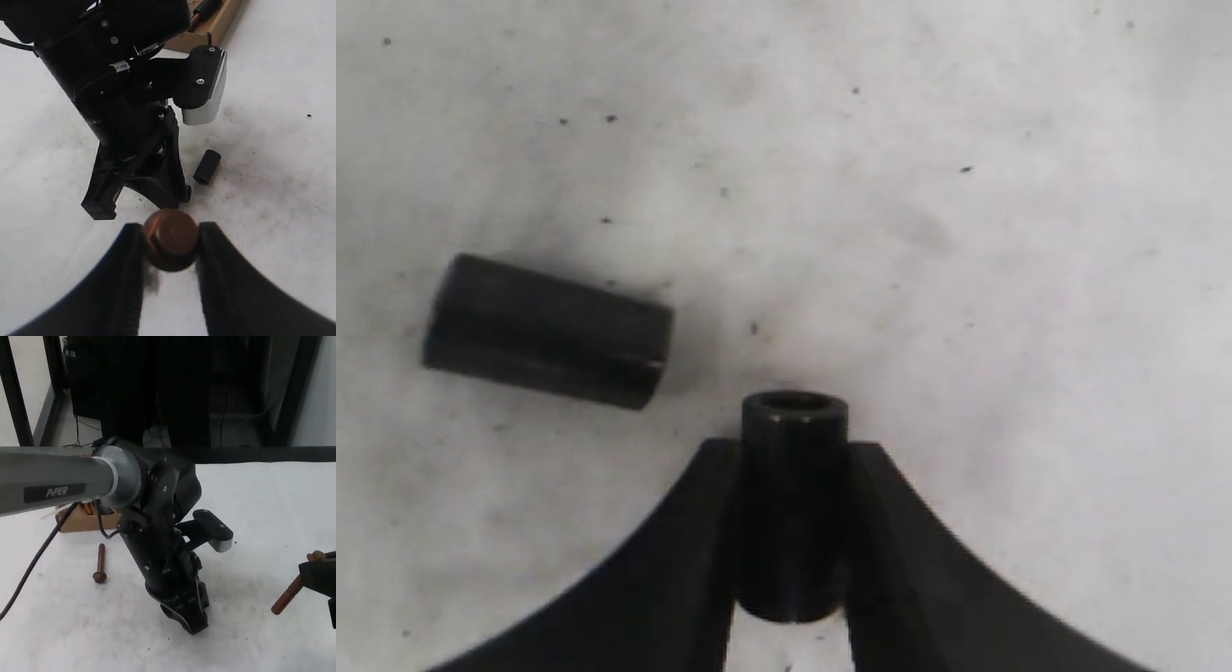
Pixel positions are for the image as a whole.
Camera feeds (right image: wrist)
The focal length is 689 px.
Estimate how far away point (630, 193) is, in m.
0.12
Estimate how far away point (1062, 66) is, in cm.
14.9
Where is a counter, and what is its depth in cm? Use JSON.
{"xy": [1008, 209], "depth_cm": 14.8}
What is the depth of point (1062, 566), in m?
0.16
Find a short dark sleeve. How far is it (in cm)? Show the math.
Position in the image: (793, 533)
Opposite edges: (790, 622), (796, 391)
Span in the image = √((796 - 790)² + (622 - 391)²) = 231 px
Physical span ≈ 3.7 cm
Depth = focal length × physical span / span in the image = 689 × 3.7 / 231 = 11.0 cm
